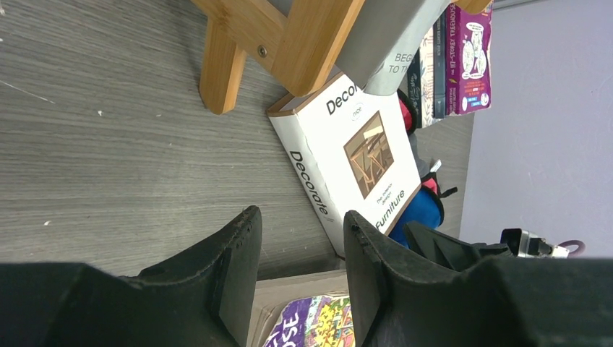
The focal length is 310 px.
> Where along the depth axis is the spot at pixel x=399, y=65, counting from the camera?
162 mm
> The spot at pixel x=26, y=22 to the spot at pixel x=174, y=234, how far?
157 mm
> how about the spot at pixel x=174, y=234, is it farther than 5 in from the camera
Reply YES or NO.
YES
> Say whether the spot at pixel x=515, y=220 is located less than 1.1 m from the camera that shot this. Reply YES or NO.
YES
